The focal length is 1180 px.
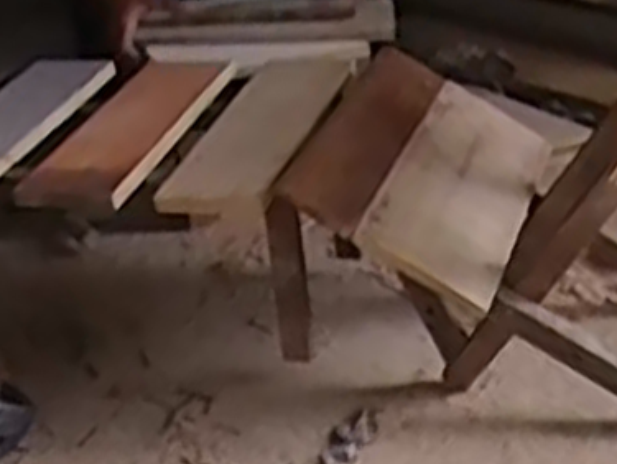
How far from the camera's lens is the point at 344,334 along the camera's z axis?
1.366 meters

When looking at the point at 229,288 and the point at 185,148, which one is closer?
the point at 185,148

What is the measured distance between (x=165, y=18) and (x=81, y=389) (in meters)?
0.590

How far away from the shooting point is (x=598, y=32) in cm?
214.0

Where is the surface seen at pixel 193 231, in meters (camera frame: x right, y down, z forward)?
(-0.153, -0.001, 1.566)

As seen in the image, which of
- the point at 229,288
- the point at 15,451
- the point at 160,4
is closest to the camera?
the point at 15,451

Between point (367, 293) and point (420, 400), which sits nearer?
point (420, 400)

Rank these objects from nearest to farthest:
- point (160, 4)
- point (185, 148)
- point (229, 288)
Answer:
point (185, 148), point (229, 288), point (160, 4)

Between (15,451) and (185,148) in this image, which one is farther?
(185,148)

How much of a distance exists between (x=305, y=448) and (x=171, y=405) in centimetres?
16.0

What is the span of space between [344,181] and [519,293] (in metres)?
0.203

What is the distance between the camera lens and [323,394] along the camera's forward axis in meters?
1.239

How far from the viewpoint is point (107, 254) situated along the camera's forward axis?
1.539m

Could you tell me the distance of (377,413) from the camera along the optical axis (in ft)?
4.006

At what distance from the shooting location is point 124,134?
1.326 metres

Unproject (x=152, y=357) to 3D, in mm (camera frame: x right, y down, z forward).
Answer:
(-174, 140, 1309)

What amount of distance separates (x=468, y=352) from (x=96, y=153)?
0.452 metres

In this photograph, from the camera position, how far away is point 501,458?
114.1cm

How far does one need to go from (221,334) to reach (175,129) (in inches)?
9.43

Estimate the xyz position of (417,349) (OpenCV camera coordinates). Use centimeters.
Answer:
(12.4, 13.5, 135.5)

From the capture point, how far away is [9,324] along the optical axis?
1383 millimetres

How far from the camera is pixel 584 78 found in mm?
1854

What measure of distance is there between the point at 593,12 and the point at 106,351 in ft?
4.133
